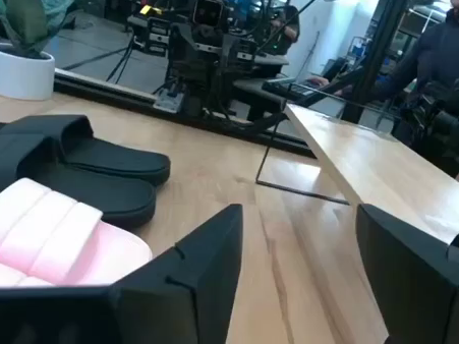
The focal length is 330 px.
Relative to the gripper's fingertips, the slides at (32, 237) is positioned 0.183 m left, 0.073 m down and 0.103 m forward.
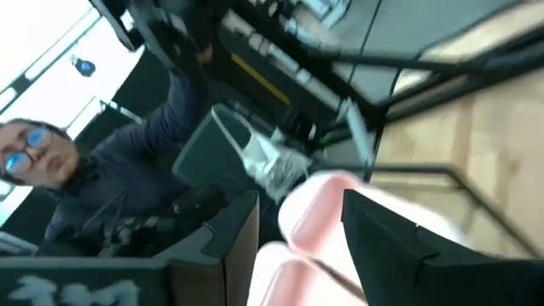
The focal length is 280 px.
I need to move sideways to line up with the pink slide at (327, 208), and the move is 0.046 m right.
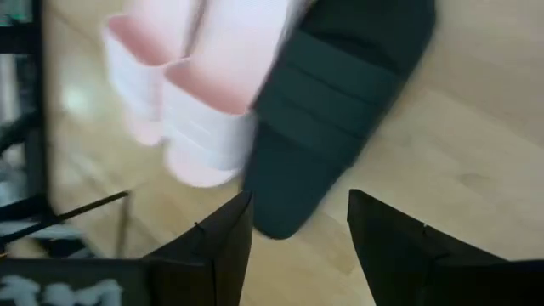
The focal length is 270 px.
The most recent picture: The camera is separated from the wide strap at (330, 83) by 0.181 m.
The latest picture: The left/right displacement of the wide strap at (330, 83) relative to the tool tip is 0.027 m right.
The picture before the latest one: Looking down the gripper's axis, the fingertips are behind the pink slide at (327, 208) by 0.154 m.
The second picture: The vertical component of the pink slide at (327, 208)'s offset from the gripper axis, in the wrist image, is 0.097 m down.
